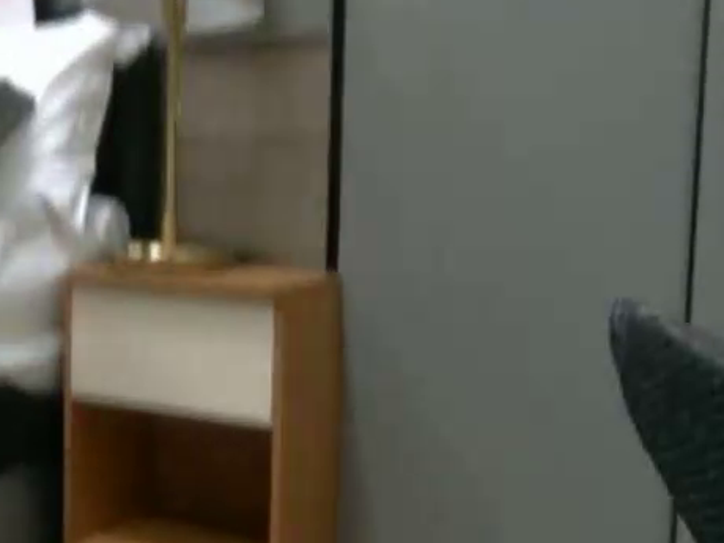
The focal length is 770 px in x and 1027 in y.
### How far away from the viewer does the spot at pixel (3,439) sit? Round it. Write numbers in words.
Four feet

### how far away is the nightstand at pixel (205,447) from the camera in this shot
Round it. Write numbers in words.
Five feet

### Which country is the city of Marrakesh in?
Morocco

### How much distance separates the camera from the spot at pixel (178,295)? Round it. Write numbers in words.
Four feet

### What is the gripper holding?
Nothing that can be seen

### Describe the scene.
A bedside table with a pale drawer and an open shelf stands beside what looks like a bed with white bedding. A gold-coloured stand with a round base rests on top of it, and large grey panels fill the right side. The picture is somewhat blurry, and a dark, textured pointed shape comes in from the right edge.

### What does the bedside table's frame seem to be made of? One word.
Wood

